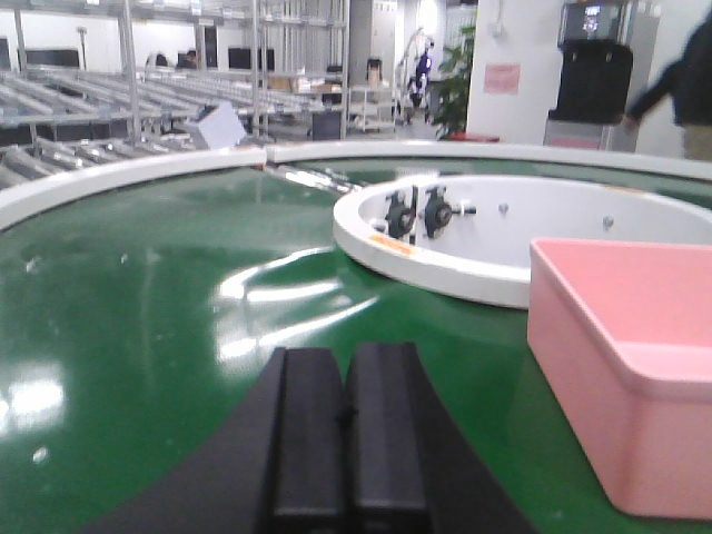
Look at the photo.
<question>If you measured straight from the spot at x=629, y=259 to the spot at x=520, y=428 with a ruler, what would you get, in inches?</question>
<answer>8.4 inches</answer>
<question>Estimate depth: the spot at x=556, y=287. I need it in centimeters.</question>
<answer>44.1 centimeters</answer>
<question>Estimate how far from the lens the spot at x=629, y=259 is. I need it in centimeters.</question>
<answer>52.1 centimeters</answer>
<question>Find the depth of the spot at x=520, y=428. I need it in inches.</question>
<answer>16.1 inches</answer>
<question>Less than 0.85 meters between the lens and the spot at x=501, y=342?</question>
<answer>yes</answer>
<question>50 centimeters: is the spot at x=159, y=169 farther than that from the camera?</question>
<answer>yes</answer>
